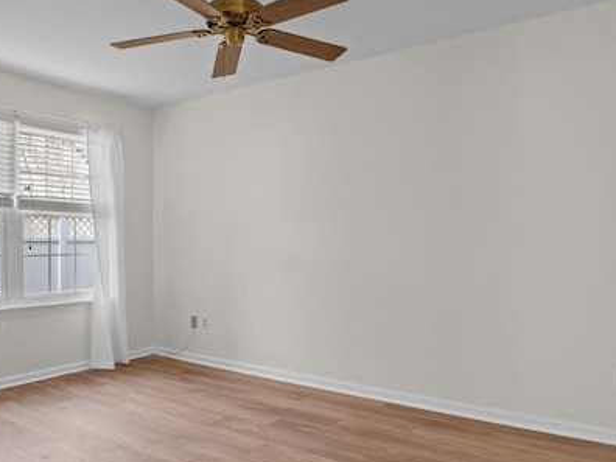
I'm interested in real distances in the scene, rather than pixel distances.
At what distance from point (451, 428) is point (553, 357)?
0.75 metres

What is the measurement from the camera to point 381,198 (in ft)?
12.5

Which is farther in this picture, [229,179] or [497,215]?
[229,179]

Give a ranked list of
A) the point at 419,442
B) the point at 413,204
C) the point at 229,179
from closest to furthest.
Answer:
the point at 419,442
the point at 413,204
the point at 229,179

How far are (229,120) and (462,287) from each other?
2500mm

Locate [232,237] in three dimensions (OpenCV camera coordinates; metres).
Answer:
(-0.70, 0.06, 4.57)

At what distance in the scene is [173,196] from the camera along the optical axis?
4.97 m

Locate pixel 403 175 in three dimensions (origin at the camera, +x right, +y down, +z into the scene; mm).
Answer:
(671, -399, 3744)

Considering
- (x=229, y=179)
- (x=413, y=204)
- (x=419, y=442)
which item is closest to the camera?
(x=419, y=442)

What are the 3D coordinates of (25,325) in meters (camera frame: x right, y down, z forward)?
(-2.33, 0.78, 3.91)

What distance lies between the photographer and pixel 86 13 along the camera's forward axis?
2.91 m

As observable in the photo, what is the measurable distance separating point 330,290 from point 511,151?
5.24 ft

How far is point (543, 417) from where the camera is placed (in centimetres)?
323

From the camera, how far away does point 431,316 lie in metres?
3.60

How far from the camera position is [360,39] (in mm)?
3525

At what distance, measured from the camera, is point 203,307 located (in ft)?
15.5

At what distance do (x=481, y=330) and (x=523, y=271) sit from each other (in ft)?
1.52

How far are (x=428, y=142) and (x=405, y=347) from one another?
146cm

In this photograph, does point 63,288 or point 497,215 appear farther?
point 63,288

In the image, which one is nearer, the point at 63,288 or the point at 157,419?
the point at 157,419

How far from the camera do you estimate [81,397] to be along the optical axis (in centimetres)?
355

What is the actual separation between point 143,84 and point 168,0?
63.9 inches

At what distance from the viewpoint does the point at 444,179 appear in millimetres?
3600
